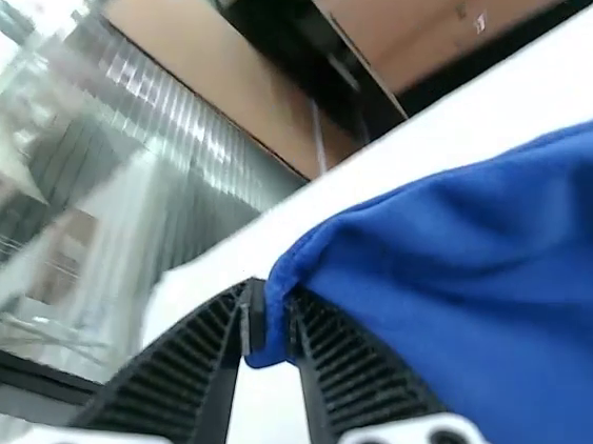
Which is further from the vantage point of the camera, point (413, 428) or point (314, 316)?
point (314, 316)

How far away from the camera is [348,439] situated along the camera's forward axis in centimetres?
7.4

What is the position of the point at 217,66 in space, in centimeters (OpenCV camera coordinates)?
(-24.8, -48.8, 149.6)

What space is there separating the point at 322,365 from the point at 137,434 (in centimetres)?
3.6

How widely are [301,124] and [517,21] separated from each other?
755mm

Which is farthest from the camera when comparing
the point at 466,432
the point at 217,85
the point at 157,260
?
the point at 217,85

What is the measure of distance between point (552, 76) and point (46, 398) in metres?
0.750

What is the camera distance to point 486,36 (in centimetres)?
152.3

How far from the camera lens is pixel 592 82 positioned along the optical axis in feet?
1.324

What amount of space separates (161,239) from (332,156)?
926 millimetres

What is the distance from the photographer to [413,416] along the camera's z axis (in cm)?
8.1

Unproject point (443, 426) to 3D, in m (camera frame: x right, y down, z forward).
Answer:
(0.023, 0.033, 0.076)

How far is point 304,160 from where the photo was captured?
162.6 cm

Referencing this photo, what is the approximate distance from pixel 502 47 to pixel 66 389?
1537 millimetres

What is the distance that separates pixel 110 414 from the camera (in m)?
0.082

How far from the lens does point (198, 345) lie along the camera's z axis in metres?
0.101

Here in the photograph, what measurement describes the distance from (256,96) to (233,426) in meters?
1.295

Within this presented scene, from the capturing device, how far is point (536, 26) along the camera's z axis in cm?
144.5

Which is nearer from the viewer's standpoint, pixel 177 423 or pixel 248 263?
pixel 177 423

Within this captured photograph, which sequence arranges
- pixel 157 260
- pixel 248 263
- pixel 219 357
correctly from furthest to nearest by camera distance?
1. pixel 157 260
2. pixel 248 263
3. pixel 219 357

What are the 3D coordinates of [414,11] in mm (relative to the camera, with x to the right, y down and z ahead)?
(371, -665, 1505)

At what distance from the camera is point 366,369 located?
9.3cm

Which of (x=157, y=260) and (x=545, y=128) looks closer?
(x=545, y=128)
